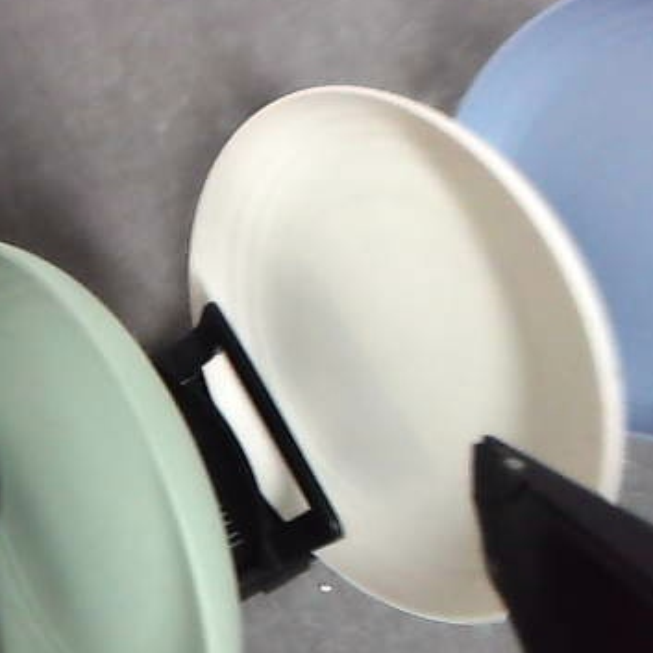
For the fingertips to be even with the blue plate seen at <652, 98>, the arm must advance 271mm.
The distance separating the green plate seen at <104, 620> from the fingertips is 180mm.
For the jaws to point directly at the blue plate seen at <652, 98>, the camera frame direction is up.
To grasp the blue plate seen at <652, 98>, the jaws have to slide right.
